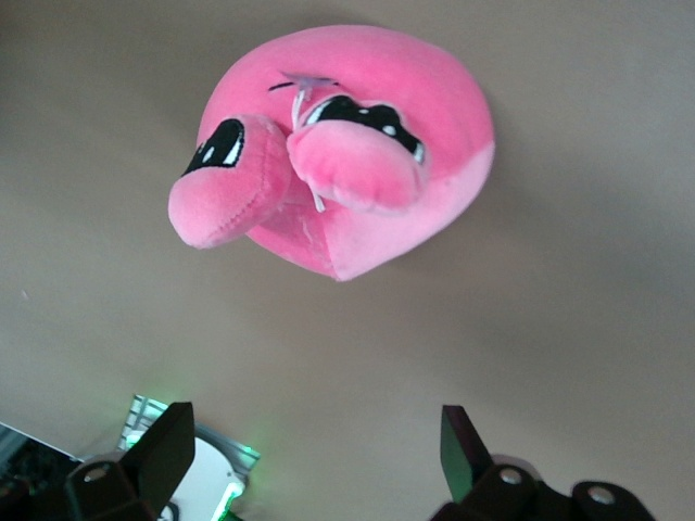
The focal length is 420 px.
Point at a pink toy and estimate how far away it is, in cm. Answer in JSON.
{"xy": [345, 140], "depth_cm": 15.1}
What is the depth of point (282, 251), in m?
0.25
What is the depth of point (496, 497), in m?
0.10
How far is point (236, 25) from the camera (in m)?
0.31
